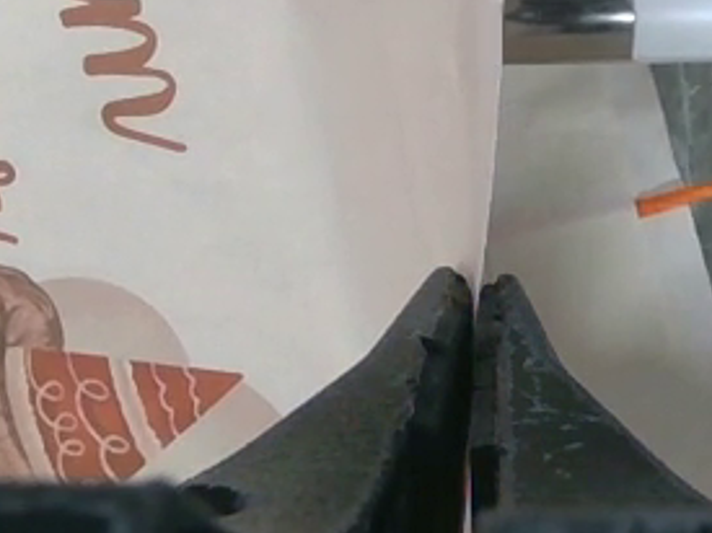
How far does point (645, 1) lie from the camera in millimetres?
228

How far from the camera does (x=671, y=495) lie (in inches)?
2.96

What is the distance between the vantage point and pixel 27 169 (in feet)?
1.055

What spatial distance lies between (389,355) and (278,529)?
41 mm

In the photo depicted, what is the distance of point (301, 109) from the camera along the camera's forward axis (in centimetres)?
29.4

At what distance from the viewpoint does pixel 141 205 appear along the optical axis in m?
0.317

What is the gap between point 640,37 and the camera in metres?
0.232

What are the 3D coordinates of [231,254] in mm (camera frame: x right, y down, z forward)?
(-32, -4, 311)

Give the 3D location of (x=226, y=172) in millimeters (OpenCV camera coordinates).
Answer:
(-34, -26, 308)

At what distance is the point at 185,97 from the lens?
1.011 feet

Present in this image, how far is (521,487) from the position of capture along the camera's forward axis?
0.079 metres

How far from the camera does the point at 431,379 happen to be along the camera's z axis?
4.18 inches

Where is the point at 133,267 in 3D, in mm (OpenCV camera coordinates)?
(-59, 0, 319)
